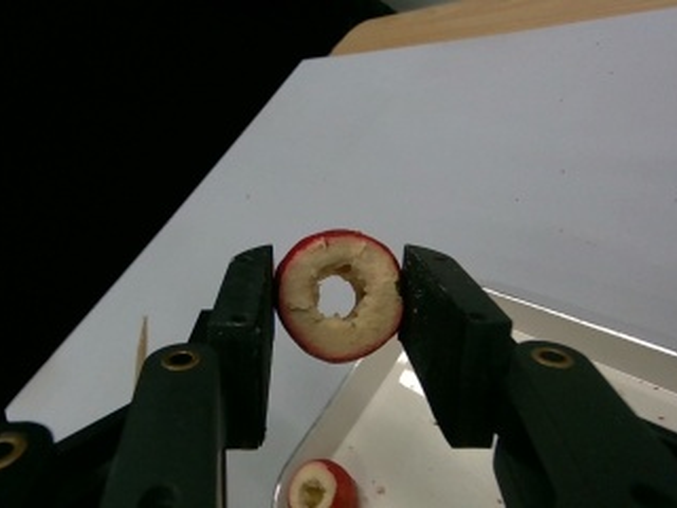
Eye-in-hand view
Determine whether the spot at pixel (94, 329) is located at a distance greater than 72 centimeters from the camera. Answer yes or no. No
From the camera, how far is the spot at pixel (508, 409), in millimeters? Maybe 69 millimeters.
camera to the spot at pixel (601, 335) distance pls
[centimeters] I'd say 18.7 centimeters.
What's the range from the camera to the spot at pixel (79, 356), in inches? 16.5 inches from the camera.
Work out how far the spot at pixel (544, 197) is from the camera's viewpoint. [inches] I'd say 10.3 inches.
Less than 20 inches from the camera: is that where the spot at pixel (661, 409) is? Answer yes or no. Yes
